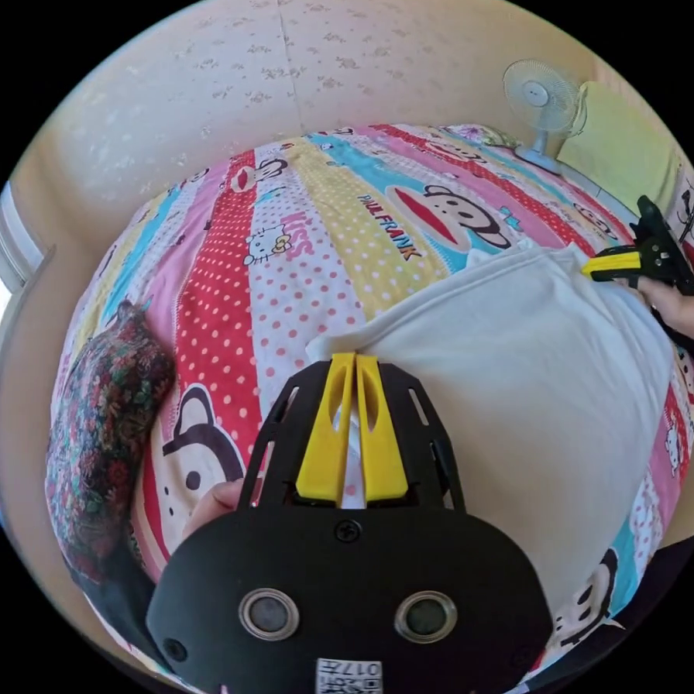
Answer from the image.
I'd like the distance from the camera to the bedspread seen at (x=309, y=238). 29.5 centimeters from the camera.
Tell me the distance between the camera and the surface at (x=208, y=268). Maybe 30.7 centimeters.
From where this photo was taken, how far away is the surface at (x=381, y=430)? The depth is 7.8 centimeters.
Length of the straight line joining the surface at (x=213, y=302) and the bedspread seen at (x=309, y=238)? It's about 16.0 centimeters.
So how far is the surface at (x=234, y=227) from the surface at (x=400, y=458)? ~47.7 centimeters
What's the camera depth reading for the surface at (x=234, y=227)? Depth: 37.0 centimeters.
